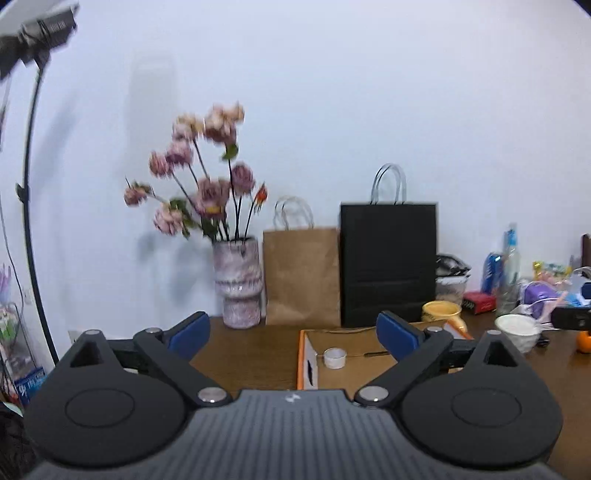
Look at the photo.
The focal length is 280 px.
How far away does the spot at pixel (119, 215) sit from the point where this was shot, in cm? 83.2cm from the camera.
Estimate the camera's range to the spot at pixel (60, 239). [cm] It's 86.9cm away.
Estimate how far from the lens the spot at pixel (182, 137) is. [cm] 55.2cm.
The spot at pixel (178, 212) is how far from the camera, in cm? The spot at pixel (178, 212) sits about 61.9cm away.
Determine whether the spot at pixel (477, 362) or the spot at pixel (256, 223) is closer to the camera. The spot at pixel (477, 362) is nearer the lens.
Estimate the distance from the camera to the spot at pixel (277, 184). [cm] Approximately 78.0cm.
